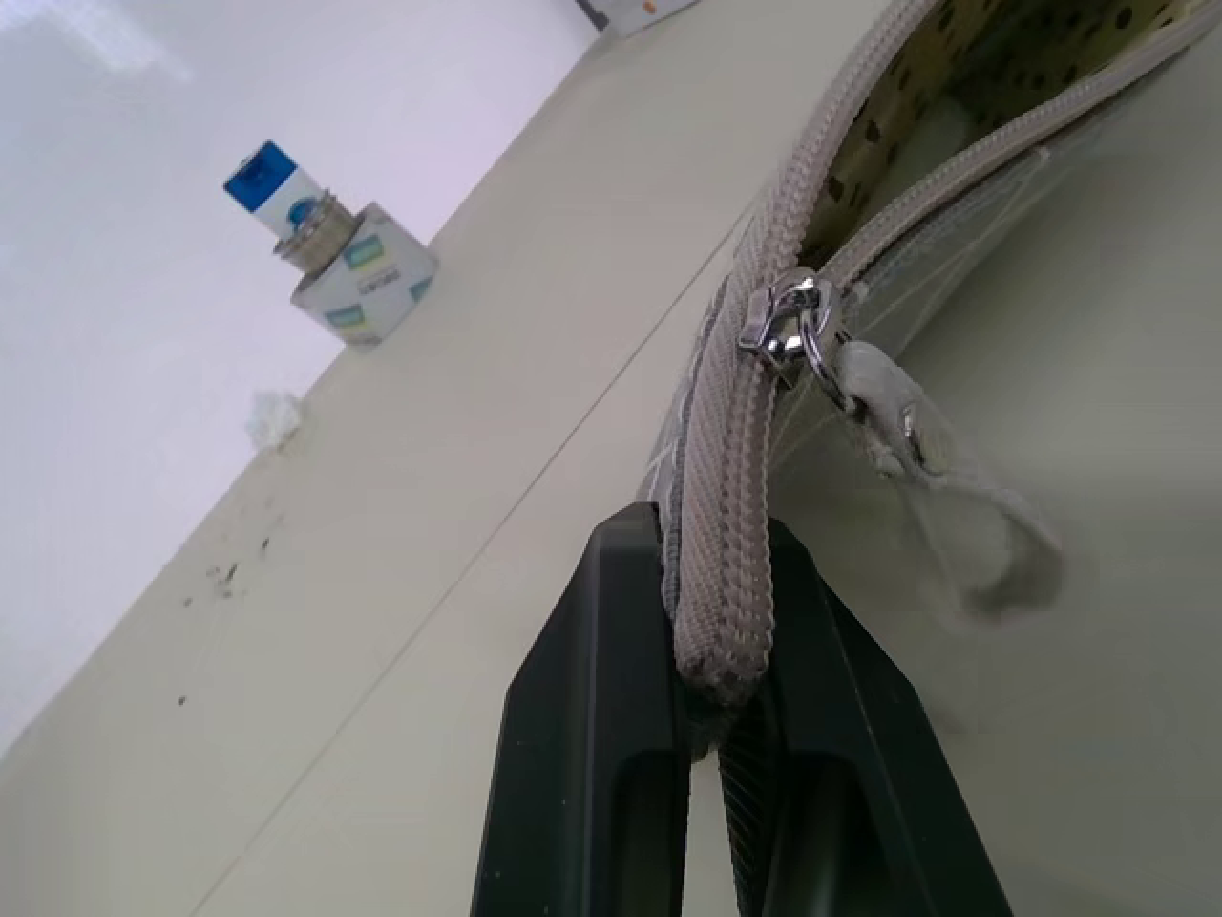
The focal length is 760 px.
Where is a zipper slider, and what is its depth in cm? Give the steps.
Position in the image: (795, 333)
Endpoints: (739, 342), (850, 339)
Apparent span = sqrt((850 - 739)**2 + (342 - 339)**2) = 111 px
Physical span ~ 1.1 cm
Distance = focal length * physical span / apparent span = 760 * 1.1 / 111 = 7.5 cm
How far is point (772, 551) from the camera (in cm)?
7.2
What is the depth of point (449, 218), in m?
0.613
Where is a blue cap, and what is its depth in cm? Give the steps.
Position in the image: (270, 167)
Endpoints: (236, 200), (284, 153)
Apparent span = sqrt((284 - 236)**2 + (200 - 153)**2) = 67 px
Physical span ~ 4.3 cm
Distance = focal length * physical span / apparent span = 760 * 4.3 / 67 = 48.8 cm
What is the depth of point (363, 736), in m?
0.270
